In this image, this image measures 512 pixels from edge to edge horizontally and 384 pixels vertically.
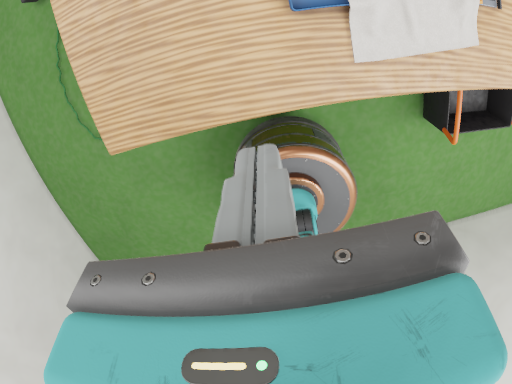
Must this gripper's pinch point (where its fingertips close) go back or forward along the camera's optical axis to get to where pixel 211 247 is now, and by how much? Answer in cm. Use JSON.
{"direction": "back", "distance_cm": 6.8}

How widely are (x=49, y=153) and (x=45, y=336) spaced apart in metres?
1.363

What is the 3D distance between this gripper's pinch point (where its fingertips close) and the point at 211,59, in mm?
510

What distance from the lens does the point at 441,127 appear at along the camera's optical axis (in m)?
1.156

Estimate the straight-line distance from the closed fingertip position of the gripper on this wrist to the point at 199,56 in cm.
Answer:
51.8

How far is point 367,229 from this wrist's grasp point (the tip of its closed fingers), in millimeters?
97

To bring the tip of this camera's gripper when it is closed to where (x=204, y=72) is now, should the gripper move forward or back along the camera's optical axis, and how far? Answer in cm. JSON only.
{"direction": "forward", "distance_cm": 42.6}

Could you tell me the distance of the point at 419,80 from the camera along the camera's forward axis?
0.560m

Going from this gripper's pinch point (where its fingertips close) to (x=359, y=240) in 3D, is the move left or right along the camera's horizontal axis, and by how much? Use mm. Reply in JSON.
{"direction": "right", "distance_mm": 23}

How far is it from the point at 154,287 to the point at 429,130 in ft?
5.822

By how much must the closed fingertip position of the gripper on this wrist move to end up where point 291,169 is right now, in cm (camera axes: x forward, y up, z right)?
(92.5, 7.4, 14.2)

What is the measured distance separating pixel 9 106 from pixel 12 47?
0.451m

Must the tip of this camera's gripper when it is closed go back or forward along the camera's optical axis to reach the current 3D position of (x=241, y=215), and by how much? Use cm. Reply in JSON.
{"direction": "back", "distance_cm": 5.3}

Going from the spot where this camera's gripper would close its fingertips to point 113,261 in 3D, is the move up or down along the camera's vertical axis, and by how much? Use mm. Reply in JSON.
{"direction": "down", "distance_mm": 40}

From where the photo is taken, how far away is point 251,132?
133.2 cm

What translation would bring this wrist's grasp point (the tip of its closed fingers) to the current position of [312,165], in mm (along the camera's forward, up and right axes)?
(911, 90, 227)

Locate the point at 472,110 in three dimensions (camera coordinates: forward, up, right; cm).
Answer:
(126.5, 52.6, 139.7)

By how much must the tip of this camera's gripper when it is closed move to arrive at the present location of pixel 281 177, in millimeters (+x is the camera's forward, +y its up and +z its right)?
(-38, -12, 8)

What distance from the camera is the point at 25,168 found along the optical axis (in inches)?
58.63

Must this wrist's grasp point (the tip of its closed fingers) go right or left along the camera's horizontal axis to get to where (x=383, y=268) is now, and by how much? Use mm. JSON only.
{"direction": "right", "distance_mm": 25}
